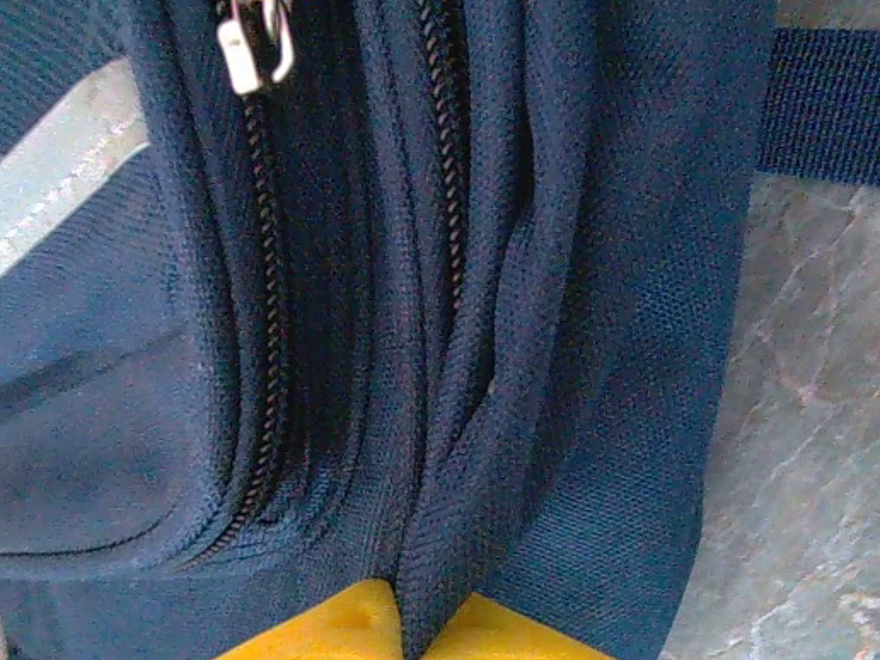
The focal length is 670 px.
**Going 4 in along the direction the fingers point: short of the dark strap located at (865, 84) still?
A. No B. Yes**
A. No

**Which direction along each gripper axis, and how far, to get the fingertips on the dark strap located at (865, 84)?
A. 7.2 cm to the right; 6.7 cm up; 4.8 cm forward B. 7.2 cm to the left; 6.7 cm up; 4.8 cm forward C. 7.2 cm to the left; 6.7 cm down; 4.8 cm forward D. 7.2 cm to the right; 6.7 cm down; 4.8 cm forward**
A. 7.2 cm to the right; 6.7 cm up; 4.8 cm forward

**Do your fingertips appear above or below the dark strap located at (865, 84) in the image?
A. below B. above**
A. below

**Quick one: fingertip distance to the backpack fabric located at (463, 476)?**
2.6 cm

